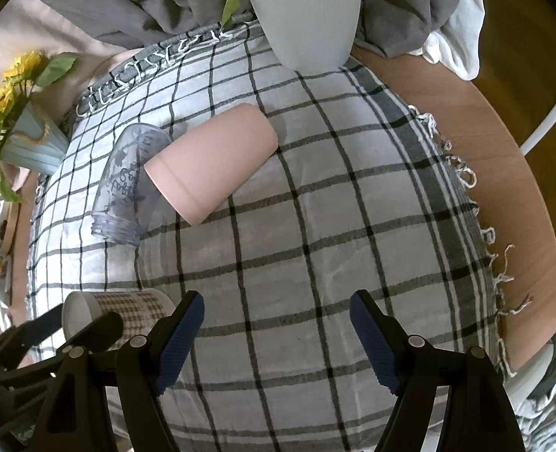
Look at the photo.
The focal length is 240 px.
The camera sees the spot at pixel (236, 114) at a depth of 0.185 m.
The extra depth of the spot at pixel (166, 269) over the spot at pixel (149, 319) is 0.052 m.
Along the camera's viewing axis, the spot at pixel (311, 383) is 0.160 m out.
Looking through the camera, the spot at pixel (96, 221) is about 0.181 m away.
